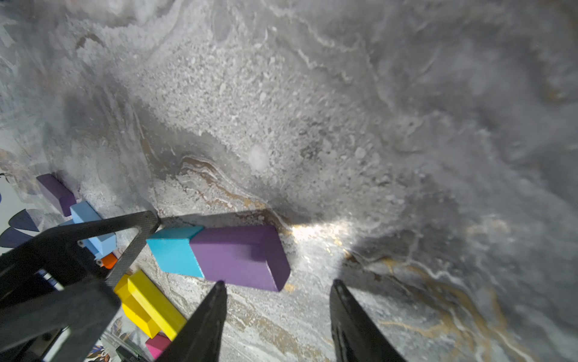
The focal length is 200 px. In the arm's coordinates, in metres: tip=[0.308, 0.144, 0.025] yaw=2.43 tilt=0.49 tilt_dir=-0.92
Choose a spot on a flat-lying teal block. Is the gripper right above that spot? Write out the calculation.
Flat-lying teal block: pixel (169, 242)
Spot straight below the gripper: (298, 263)
Error right in the picture ≈ -0.093 m
Error up in the picture ≈ -0.012 m (measured in the arm's xy plane; from this camera angle, the point appears above the landing spot)
Picture right, in the arm's axes = (cos(yaw), sin(yaw)) = (cos(2.43), sin(2.43)) = (-0.757, 0.653)
Picture up, in the arm's axes = (-sin(yaw), cos(yaw)) = (-0.653, -0.757)
Move = error right × picture right + error up × picture up = -0.093 × (-0.757, 0.653) + (-0.012) × (-0.653, -0.757) = (0.078, -0.052) m
Goal = tip + move = (0.308, 0.144) + (0.078, -0.052) = (0.386, 0.092) m
Distance to move = √(0.078² + (-0.052)²) = 0.094 m
Lined up (within 0.02 m)? 0.094 ≥ 0.02, so no
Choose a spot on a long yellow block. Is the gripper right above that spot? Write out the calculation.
Long yellow block: pixel (145, 292)
Spot straight below the gripper: (298, 263)
Error right in the picture ≈ -0.177 m
Error up in the picture ≈ -0.110 m
Picture right, in the arm's axes = (cos(yaw), sin(yaw)) = (cos(2.43), sin(2.43)) = (-0.757, 0.653)
Picture up, in the arm's axes = (-sin(yaw), cos(yaw)) = (-0.653, -0.757)
Move = error right × picture right + error up × picture up = -0.177 × (-0.757, 0.653) + (-0.110) × (-0.653, -0.757) = (0.206, -0.032) m
Goal = tip + move = (0.308, 0.144) + (0.206, -0.032) = (0.514, 0.112) m
Distance to move = √(0.206² + (-0.032)²) = 0.208 m
Lined up (within 0.02 m)? 0.208 ≥ 0.02, so no
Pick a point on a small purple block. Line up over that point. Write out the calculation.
Small purple block: pixel (61, 198)
Spot straight below the gripper: (298, 263)
Error right in the picture ≈ -0.314 m
Error up in the picture ≈ -0.033 m (measured in the arm's xy plane; from this camera angle, the point appears above the landing spot)
Picture right, in the arm's axes = (cos(yaw), sin(yaw)) = (cos(2.43), sin(2.43)) = (-0.757, 0.653)
Picture up, in the arm's axes = (-sin(yaw), cos(yaw)) = (-0.653, -0.757)
Move = error right × picture right + error up × picture up = -0.314 × (-0.757, 0.653) + (-0.033) × (-0.653, -0.757) = (0.259, -0.180) m
Goal = tip + move = (0.308, 0.144) + (0.259, -0.180) = (0.567, -0.036) m
Distance to move = √(0.259² + (-0.180)²) = 0.315 m
Lined up before the move (within 0.02 m)? 0.315 ≥ 0.02, so no
